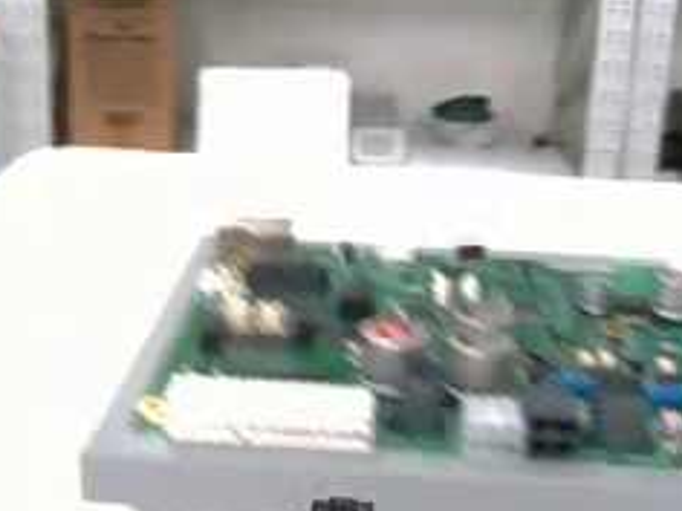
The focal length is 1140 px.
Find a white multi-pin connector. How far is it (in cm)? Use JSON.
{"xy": [189, 405], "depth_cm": 29.8}
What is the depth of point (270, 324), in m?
0.354
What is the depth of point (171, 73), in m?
2.674
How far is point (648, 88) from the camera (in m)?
2.655
